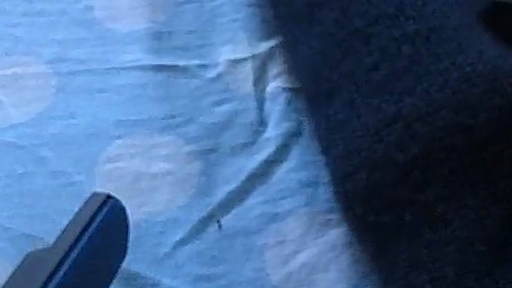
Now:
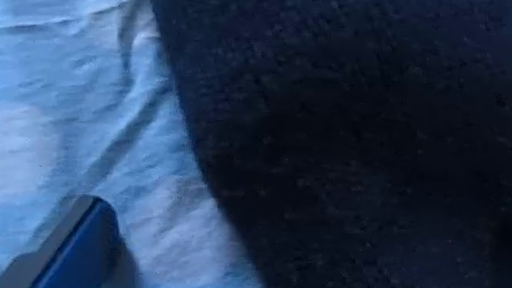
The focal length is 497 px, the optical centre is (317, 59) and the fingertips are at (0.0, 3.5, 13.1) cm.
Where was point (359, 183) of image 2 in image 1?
[485, 210]
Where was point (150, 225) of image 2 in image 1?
[282, 247]
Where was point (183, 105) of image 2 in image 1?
[326, 146]
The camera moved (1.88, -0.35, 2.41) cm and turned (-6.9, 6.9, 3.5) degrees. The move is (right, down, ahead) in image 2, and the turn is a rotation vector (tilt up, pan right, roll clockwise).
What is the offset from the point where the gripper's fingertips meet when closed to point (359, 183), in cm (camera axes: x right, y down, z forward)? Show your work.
Same point in image 1: (485, 210)
Lens distortion: too large to triangulate
Depth by eye ≈ 10.3 cm
Right of the camera = (x - centre x) × depth / focal length = (359 - 317) × 10.3 / 497 = 0.9 cm
Down from the camera = (y - centre y) × depth / focal length = (183 - 59) × 10.3 / 497 = 2.6 cm
Offset = (right, down, depth) - fingertips = (0.9, 2.6, 10.3) - (0.0, 3.5, 13.1) = (0.9, -0.9, -2.8) cm
Between the fingers? maybe
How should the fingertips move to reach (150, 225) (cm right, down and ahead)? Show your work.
Same point in image 1: (282, 247)
Lens distortion: too large to triangulate
Depth by eye ≈ 11.8 cm
Right of the camera ≈ -4.3 cm
Down from the camera ≈ 4.3 cm
Offset = (right, down, depth) - fingertips = (-4.3, 4.3, 11.8) - (0.0, 3.5, 13.1) = (-4.3, 0.8, -1.3) cm
Between the fingers? maybe
